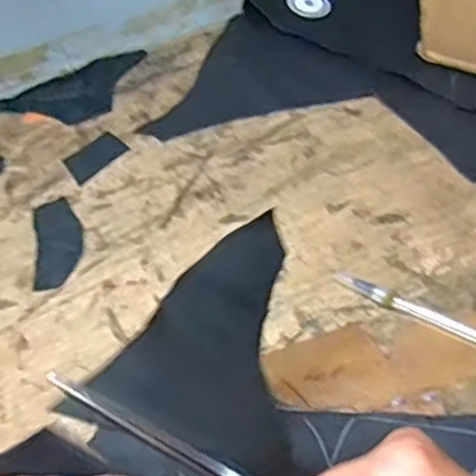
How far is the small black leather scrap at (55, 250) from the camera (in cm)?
55.9
